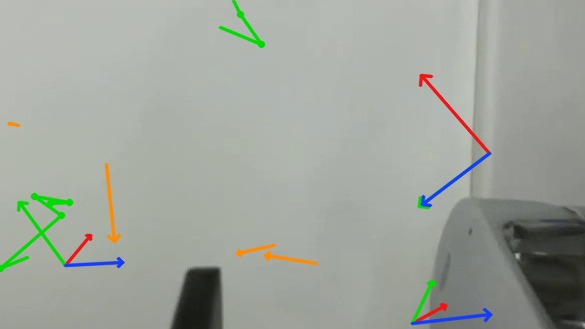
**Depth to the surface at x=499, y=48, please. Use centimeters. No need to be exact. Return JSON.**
{"result_cm": 32}

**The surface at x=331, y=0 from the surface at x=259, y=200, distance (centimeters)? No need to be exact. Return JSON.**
{"result_cm": 9}

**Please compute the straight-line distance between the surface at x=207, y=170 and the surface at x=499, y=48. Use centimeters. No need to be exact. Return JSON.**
{"result_cm": 13}

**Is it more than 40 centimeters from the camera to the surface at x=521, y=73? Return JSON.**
{"result": false}

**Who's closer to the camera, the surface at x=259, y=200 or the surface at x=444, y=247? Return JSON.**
{"result": "surface at x=444, y=247"}

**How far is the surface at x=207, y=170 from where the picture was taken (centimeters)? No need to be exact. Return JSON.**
{"result_cm": 29}

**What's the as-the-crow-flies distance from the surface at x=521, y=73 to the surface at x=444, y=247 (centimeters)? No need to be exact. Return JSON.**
{"result_cm": 11}

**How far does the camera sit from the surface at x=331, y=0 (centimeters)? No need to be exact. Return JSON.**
{"result_cm": 32}

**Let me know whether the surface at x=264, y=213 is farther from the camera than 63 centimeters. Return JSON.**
{"result": false}

